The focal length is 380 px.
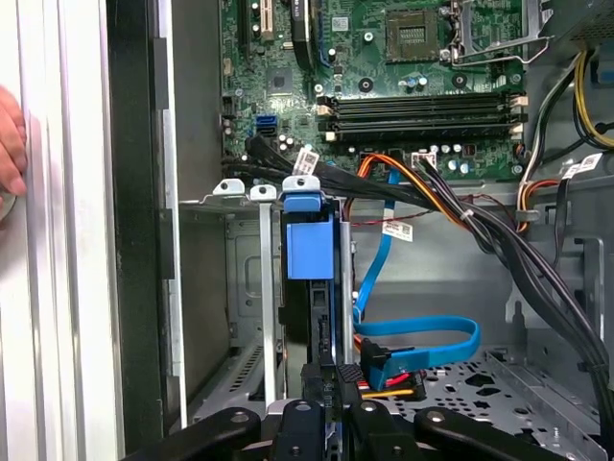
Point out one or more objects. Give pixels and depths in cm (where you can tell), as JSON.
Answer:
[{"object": "disk", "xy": [309, 245], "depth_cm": 17.9}, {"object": "blue data cable", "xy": [422, 358]}, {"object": "silver drive cage", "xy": [268, 307], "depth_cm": 18.4}]

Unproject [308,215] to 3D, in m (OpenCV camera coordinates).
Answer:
(0.001, -0.010, 0.181)

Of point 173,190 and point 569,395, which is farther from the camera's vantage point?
point 569,395

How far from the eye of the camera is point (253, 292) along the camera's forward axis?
0.338 meters

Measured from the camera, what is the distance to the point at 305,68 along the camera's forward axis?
0.296 meters

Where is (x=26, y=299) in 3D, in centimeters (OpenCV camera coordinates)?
(-27.0, 6.1, 36.4)

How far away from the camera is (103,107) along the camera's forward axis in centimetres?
35.4

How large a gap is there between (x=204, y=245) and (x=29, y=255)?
214mm

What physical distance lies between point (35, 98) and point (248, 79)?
21.3cm

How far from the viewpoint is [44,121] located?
358 millimetres

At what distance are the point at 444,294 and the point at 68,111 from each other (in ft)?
1.267

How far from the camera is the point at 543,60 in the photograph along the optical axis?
30.8 cm

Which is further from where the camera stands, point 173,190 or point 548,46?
point 548,46

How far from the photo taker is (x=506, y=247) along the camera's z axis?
0.786 feet

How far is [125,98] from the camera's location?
0.166m

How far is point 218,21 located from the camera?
321mm

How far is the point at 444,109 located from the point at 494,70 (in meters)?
0.053

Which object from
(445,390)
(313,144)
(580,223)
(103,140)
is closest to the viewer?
(580,223)
